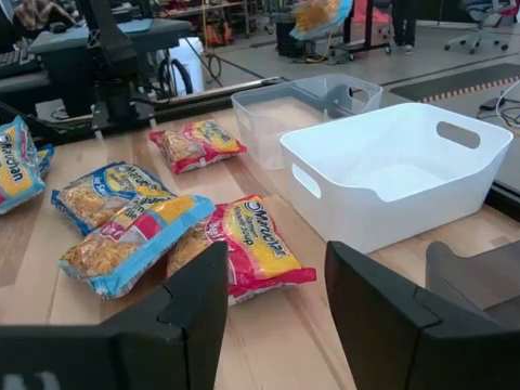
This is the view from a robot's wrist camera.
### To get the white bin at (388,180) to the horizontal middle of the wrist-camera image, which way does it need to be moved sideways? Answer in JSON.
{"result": "left"}

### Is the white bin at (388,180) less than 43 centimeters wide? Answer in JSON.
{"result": true}

